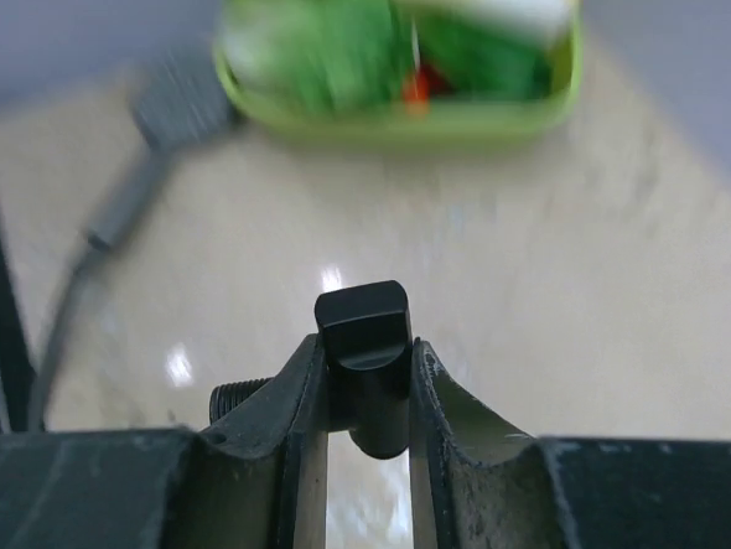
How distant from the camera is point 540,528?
3.9 centimetres

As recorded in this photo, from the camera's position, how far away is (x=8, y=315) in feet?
1.405

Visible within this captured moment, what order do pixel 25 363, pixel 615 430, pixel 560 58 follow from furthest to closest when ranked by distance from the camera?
pixel 560 58 → pixel 25 363 → pixel 615 430

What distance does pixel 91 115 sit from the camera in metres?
0.498

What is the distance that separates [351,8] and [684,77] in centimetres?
35.8

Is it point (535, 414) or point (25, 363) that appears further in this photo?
point (25, 363)

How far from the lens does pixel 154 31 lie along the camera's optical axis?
532mm

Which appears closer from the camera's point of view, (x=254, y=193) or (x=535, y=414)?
(x=535, y=414)

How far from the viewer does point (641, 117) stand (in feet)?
1.576

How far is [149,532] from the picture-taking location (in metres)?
0.033

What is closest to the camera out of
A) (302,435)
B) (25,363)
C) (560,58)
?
(302,435)

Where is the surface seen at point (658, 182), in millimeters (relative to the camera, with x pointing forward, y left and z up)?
(454, -277, 87)

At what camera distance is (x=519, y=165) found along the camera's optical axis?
464 millimetres

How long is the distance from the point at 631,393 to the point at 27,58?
26.56 inches

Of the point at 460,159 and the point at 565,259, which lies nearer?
the point at 565,259

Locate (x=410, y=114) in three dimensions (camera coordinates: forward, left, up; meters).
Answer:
(0.461, -0.043, 0.150)

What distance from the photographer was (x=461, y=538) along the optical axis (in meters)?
0.061

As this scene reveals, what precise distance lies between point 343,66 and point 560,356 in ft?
0.993

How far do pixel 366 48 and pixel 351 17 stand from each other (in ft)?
0.093

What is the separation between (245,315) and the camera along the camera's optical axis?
1.381ft

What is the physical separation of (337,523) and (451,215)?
0.907 ft

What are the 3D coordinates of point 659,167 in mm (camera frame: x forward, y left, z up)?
(460, -282, 102)

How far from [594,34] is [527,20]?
15.5 centimetres
